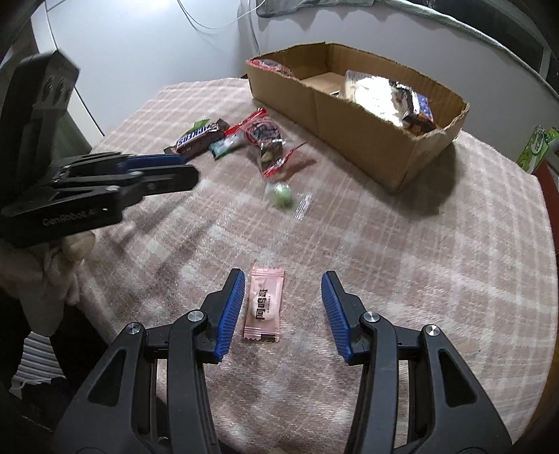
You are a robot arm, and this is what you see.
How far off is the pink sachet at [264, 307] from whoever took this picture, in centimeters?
Roughly 12.8 centimeters.

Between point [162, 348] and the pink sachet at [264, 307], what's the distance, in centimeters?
Roughly 7.5 centimeters.

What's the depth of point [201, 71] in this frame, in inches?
Roughly 20.0 inches.

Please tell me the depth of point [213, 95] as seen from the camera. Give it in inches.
Roughly 12.4 inches.

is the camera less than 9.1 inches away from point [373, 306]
Yes.

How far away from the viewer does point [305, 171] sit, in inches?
Roughly 7.6 inches.

